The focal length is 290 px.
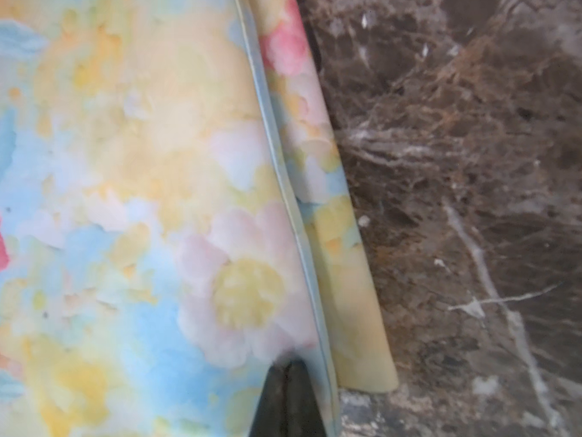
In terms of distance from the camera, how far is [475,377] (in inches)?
4.03

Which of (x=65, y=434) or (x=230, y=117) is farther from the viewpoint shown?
(x=65, y=434)

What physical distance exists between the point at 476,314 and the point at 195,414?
100 millimetres

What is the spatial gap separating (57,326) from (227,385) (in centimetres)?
6.4

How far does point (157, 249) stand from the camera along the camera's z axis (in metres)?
0.09

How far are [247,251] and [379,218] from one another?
0.156 ft

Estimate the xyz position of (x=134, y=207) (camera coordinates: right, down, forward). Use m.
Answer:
(-0.050, -0.003, 0.092)

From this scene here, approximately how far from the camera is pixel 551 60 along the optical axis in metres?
0.09

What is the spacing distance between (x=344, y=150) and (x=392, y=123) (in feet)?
0.06

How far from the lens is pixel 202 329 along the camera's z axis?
3.61 inches

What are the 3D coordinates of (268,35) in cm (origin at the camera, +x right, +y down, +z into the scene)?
(-0.7, -5.2, 8.7)

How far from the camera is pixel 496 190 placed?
0.10m

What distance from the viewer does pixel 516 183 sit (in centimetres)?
9.4

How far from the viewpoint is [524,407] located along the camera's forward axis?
10.1 centimetres

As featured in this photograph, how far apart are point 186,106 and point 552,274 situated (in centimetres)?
12.7

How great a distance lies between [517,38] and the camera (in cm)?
9.0

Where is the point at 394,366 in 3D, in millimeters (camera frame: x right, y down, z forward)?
(38, 50, 107)

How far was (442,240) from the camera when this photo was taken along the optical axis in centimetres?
10.0

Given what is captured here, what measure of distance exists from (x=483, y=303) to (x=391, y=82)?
77 mm
